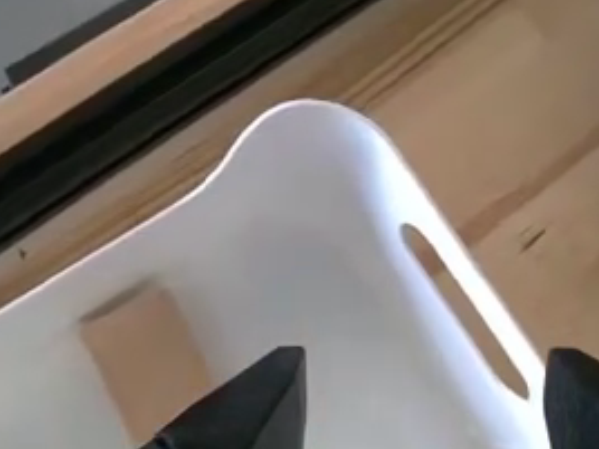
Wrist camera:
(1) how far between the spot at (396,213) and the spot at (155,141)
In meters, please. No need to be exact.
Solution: 0.10 meters
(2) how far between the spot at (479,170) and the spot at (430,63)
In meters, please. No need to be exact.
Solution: 0.05 meters
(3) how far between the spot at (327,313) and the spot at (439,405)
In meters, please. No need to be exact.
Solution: 0.05 meters
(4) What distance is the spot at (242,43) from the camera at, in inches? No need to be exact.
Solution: 10 inches
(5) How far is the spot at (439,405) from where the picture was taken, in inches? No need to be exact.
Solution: 10 inches
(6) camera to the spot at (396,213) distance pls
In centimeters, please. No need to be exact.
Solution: 19 centimeters
